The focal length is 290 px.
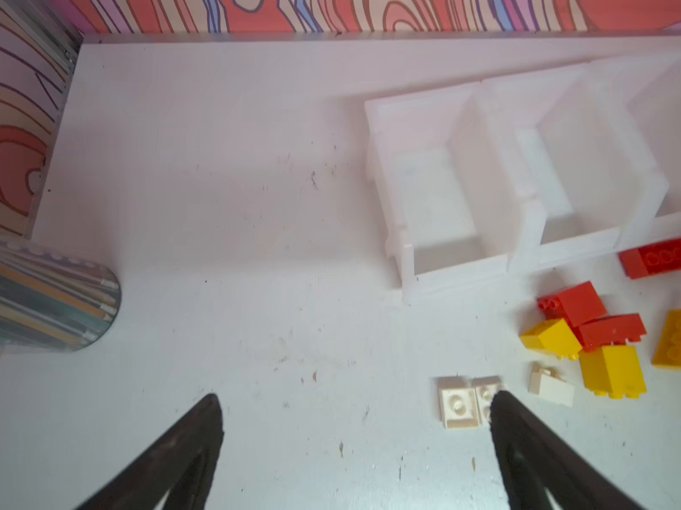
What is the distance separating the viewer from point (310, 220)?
0.33 metres

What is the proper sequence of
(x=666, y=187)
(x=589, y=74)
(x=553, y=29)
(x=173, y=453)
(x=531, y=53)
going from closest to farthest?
1. (x=173, y=453)
2. (x=666, y=187)
3. (x=589, y=74)
4. (x=531, y=53)
5. (x=553, y=29)

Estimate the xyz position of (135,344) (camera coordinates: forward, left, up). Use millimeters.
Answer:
(296, 203, -83)

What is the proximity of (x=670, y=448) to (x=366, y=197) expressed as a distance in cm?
37.8

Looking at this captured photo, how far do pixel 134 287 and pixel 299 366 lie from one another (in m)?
0.19

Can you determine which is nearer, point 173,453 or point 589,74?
point 173,453

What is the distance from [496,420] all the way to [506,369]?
0.24 meters

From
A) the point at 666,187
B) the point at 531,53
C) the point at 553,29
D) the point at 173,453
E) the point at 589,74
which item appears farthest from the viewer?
the point at 553,29

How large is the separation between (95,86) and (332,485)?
1.696 feet

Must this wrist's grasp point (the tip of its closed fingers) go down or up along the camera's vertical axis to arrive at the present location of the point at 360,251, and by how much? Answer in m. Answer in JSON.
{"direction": "up", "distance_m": 0.053}

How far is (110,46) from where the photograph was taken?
0.40 m

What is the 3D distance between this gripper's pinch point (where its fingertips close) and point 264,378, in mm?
215

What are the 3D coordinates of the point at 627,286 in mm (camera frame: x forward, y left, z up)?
(303, -318, -33)

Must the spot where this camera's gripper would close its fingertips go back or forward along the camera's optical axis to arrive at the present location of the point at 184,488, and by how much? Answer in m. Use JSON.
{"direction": "back", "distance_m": 0.018}

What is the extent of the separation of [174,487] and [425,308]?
0.26m

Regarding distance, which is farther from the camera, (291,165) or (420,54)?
(420,54)

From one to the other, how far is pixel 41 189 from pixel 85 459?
0.923 ft

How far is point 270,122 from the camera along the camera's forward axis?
14.29 inches

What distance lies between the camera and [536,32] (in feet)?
1.40

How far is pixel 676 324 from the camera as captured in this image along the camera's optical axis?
28.3cm

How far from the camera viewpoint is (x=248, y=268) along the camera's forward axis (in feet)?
1.03

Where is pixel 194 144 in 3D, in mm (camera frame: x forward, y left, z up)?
(356, 177, 126)

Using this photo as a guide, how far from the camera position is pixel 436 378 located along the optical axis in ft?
0.93

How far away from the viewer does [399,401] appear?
278mm

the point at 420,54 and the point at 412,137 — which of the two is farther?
the point at 420,54

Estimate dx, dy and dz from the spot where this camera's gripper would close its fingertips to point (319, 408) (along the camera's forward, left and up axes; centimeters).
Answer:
(18.3, 2.2, -8.8)

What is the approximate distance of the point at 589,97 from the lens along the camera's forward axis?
0.28 m
